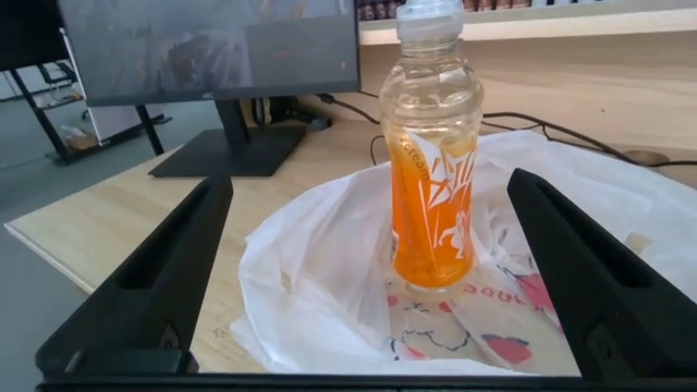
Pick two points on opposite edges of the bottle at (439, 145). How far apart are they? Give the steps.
Actual size: about 5.7 cm
Edge pixels: (388, 145), (475, 145)
Apparent size = 475 - 388 = 87 px
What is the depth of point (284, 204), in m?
0.47
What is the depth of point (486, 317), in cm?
27.4
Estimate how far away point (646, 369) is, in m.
0.07
